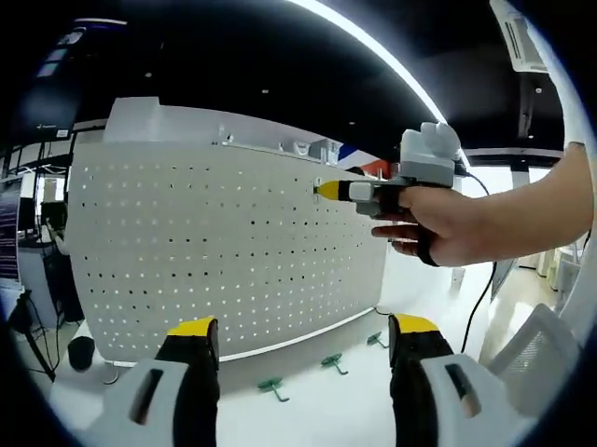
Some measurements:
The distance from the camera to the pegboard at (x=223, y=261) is twenty-eight centimetres.
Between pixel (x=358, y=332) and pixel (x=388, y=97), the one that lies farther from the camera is pixel (x=388, y=97).
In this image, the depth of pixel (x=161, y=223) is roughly twenty-three centimetres.
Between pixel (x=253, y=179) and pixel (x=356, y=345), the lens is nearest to pixel (x=253, y=179).
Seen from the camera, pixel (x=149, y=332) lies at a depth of twenty-one centimetres.
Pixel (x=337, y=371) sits twenty-eight centimetres from the camera.
